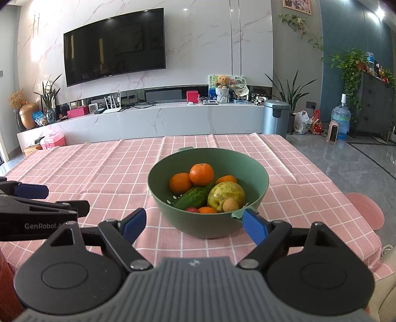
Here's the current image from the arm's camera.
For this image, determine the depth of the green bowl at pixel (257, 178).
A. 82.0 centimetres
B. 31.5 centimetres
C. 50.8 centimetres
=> B.
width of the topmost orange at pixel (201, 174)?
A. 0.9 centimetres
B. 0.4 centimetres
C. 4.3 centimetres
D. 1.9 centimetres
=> C.
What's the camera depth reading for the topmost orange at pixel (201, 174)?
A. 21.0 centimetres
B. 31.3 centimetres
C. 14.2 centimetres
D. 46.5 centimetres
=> B.
